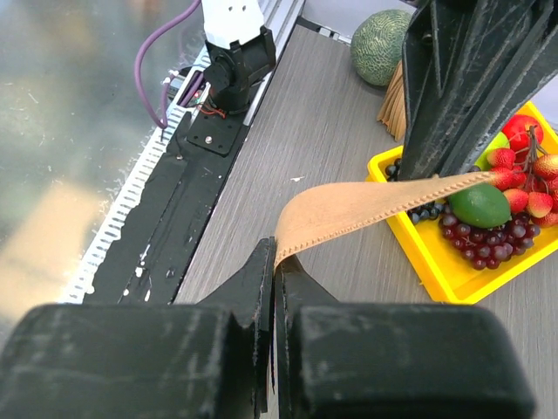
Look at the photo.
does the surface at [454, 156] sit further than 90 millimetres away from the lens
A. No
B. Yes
B. Yes
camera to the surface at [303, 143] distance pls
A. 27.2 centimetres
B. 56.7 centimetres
B. 56.7 centimetres
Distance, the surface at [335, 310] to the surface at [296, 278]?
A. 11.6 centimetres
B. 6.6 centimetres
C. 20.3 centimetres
B. 6.6 centimetres
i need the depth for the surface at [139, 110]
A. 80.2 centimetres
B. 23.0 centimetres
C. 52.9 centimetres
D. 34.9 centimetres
C. 52.9 centimetres
